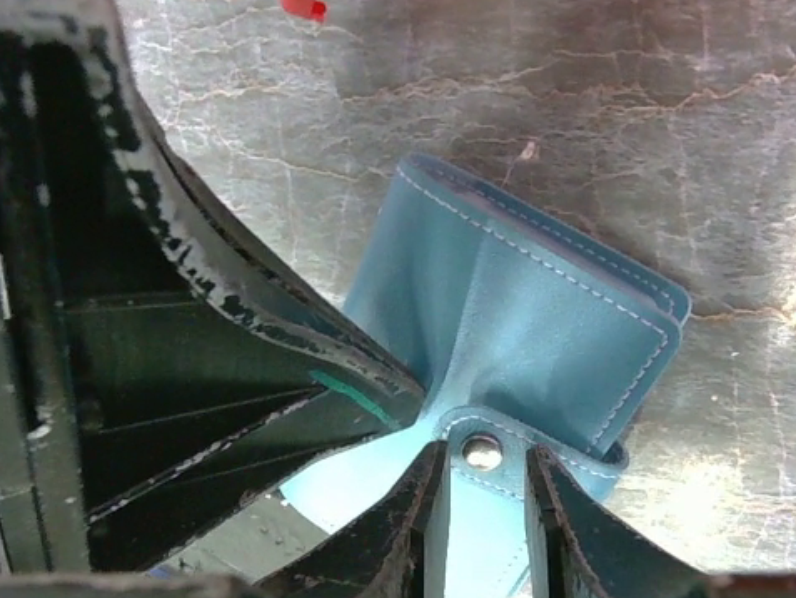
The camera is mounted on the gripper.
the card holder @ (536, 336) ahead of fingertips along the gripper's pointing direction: 19 mm
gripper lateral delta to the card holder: Right: 12 mm
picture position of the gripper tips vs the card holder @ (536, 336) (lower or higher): Lower
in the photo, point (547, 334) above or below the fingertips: Above
